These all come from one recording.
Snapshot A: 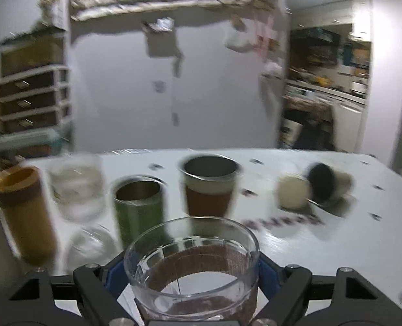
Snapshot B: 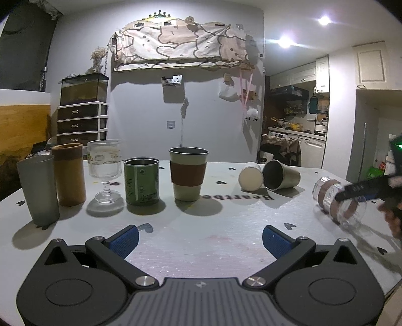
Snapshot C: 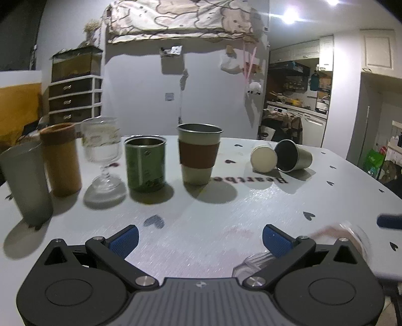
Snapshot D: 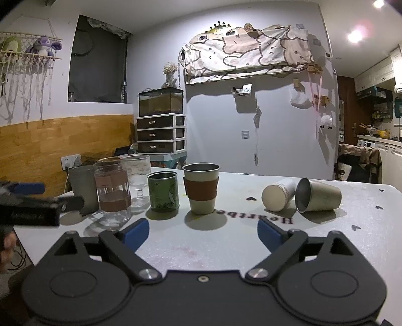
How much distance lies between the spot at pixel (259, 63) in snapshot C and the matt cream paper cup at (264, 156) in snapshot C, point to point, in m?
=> 1.067 m
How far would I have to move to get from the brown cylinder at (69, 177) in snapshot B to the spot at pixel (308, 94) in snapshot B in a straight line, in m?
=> 3.489 m
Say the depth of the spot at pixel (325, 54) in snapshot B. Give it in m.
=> 1.492 m
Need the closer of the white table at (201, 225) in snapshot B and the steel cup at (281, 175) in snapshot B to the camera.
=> The white table
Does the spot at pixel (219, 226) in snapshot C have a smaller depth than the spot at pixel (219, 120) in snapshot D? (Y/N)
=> Y
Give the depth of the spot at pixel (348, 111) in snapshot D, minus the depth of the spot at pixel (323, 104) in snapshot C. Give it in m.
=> 0.678 m
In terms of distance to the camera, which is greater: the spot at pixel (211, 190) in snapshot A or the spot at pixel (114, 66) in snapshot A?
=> The spot at pixel (114, 66) in snapshot A
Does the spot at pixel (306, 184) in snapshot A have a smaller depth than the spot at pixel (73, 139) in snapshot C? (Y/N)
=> N
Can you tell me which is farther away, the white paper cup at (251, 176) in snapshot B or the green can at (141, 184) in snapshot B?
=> The white paper cup
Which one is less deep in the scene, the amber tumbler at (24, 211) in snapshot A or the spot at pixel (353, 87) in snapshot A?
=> The amber tumbler at (24, 211) in snapshot A
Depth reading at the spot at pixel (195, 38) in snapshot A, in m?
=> 1.105 m
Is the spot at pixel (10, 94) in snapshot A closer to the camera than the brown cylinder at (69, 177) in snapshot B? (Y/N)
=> N
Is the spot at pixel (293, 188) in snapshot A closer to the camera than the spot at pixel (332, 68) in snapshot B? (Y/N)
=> Y
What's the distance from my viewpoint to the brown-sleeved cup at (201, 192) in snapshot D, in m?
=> 0.399 m
